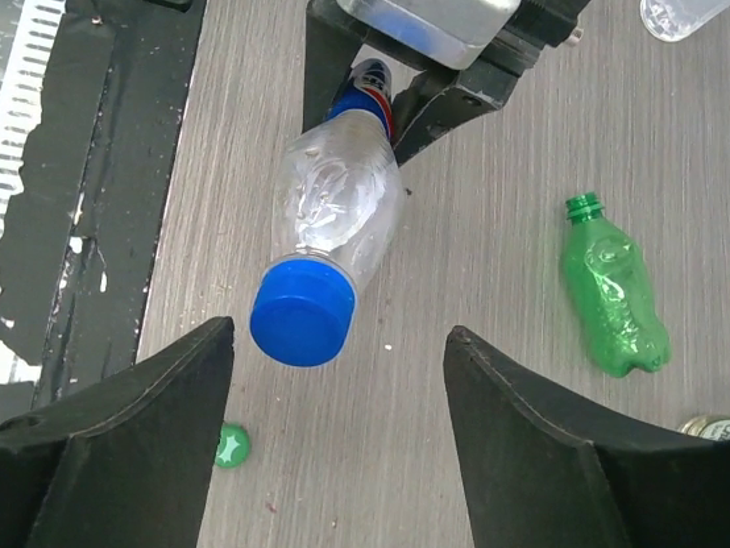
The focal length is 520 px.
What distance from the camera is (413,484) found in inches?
16.24

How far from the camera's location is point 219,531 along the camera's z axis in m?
0.37

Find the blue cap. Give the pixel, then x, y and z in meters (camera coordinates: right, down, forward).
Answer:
(303, 308), at (-0.017, 0.010, 0.144)

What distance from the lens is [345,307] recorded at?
152mm

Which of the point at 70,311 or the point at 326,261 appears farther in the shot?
the point at 70,311

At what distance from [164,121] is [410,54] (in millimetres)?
246

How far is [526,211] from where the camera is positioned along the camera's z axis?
47.6cm

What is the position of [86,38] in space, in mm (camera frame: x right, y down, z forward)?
(-215, -182, 386)

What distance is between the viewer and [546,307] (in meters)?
0.47

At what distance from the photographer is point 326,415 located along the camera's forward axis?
1.314 feet

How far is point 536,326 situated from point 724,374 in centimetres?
21.2

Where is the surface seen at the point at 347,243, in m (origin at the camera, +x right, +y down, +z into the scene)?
(-0.006, -0.010, 0.172)

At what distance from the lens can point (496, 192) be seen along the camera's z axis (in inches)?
18.52

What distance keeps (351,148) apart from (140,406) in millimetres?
130

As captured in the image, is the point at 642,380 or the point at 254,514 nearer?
the point at 254,514

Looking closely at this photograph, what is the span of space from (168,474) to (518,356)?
1.309ft

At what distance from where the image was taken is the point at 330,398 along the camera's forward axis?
403 millimetres
